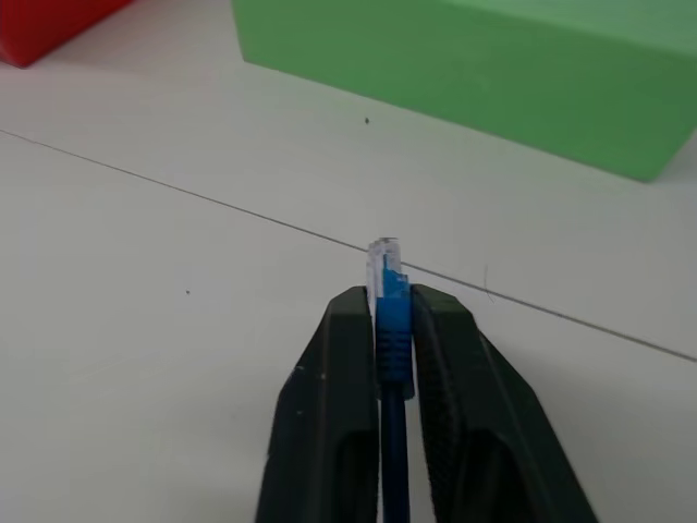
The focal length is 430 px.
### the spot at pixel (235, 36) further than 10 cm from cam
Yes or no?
yes

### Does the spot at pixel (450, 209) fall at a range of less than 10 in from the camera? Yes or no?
yes

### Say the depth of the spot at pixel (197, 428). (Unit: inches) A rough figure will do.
5 in, roughly.

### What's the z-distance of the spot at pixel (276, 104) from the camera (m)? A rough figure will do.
Approximately 0.22 m.

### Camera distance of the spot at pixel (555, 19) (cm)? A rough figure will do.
I'd say 16 cm.

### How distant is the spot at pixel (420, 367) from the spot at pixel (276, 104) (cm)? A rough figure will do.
It comes to 18 cm.

